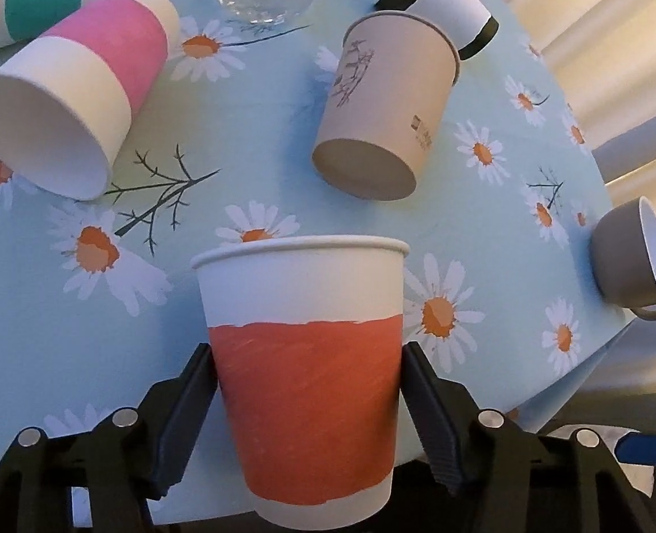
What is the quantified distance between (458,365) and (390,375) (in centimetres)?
9.9

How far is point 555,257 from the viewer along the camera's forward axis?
0.241 m

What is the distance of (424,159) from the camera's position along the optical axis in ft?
0.493

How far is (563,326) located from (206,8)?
1.135 ft

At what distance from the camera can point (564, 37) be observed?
62.4cm

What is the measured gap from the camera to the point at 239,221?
0.514 feet

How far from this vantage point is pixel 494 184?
230 mm

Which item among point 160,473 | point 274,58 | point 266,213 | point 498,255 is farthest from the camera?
point 498,255

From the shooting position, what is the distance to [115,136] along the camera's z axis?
10.6 cm

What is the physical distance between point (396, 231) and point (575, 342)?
0.188 m

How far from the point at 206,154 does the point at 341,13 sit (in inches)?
6.75

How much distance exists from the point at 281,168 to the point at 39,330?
5.46 inches

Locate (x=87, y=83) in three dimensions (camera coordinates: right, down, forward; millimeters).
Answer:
(-78, -60, 84)

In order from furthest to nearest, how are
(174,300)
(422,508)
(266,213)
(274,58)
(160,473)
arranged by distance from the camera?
(422,508)
(274,58)
(266,213)
(174,300)
(160,473)

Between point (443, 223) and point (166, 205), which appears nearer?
point (166, 205)

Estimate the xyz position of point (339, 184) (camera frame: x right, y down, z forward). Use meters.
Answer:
(0.006, -0.041, 0.175)

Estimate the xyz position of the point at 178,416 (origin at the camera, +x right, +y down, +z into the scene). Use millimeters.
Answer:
(-37, 38, 77)

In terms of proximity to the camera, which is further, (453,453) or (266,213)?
(266,213)

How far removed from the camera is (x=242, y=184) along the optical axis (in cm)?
16.1

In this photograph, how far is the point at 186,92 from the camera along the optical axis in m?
0.162

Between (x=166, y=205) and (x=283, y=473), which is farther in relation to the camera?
(x=166, y=205)

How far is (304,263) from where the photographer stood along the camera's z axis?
88 millimetres
